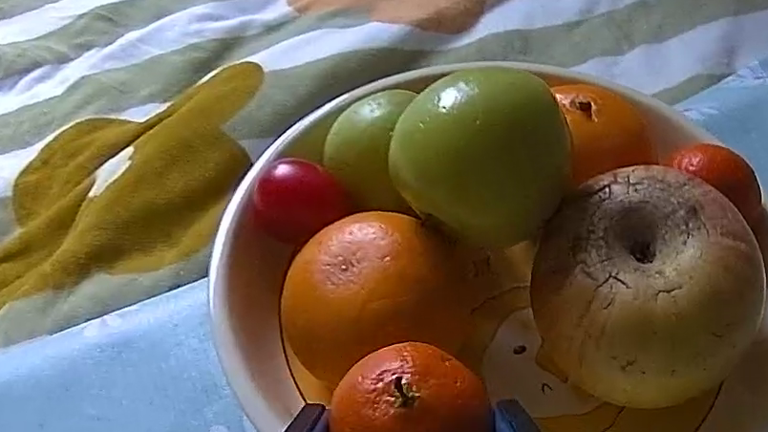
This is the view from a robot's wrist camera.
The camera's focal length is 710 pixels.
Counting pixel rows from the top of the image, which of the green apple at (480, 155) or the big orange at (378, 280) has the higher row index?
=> the big orange
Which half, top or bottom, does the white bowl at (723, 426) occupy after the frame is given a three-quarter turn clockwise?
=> top
